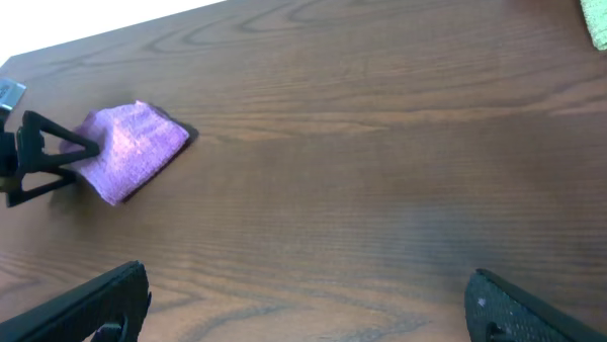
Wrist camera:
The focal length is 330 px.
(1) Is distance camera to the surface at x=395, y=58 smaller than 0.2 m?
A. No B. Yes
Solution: A
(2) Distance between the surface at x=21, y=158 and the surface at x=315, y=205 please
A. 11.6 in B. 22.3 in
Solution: A
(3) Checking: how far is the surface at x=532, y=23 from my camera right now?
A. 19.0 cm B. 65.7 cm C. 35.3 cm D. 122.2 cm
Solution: C
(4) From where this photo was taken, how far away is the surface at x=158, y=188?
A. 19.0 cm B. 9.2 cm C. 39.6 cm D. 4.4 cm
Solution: C
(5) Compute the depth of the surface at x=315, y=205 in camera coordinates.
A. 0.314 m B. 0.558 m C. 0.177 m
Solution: A
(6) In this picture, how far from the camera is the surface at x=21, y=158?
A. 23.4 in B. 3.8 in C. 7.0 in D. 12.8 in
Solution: D
